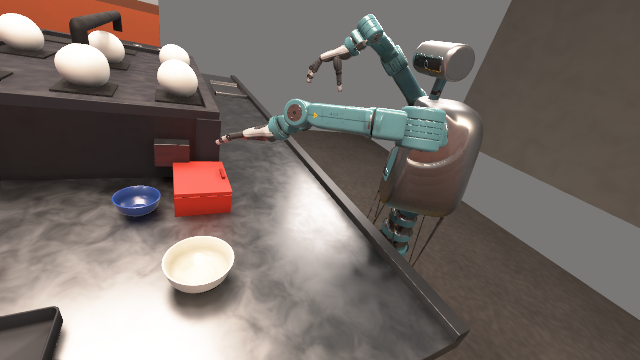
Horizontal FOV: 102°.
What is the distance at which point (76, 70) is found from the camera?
0.69 meters

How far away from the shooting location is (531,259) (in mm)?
2535

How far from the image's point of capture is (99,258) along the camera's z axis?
1.746 ft

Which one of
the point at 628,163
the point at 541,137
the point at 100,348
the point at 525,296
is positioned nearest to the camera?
the point at 100,348

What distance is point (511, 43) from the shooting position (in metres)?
5.43

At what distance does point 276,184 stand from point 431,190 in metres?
0.56

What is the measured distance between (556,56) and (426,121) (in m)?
6.31

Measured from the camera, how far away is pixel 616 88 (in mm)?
4176

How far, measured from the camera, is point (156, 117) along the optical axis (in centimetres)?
73.4

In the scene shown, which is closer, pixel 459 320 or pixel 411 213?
pixel 459 320

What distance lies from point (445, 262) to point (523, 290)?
623 mm

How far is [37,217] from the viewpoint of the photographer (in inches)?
23.01

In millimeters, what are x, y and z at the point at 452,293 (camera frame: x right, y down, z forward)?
(955, 818, 1896)

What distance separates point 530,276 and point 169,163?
2878mm

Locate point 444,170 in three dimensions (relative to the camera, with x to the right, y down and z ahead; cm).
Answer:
(43.2, -3.3, 91.2)

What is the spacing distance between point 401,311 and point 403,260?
14.5 centimetres

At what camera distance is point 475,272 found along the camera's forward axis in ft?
7.10

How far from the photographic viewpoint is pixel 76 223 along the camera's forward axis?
0.59m

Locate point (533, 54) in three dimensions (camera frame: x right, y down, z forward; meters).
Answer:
(4.148, -2.439, 5.109)

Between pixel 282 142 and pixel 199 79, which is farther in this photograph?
pixel 282 142

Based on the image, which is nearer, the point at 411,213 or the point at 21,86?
the point at 21,86

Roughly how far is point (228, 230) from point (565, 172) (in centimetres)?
619.5

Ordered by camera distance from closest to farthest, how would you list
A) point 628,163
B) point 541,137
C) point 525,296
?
point 525,296
point 628,163
point 541,137
